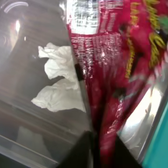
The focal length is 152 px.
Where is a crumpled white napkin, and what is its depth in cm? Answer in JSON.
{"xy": [60, 84], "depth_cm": 21.2}
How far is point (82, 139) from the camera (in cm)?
7.9
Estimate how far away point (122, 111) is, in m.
0.078
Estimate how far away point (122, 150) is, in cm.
6.7
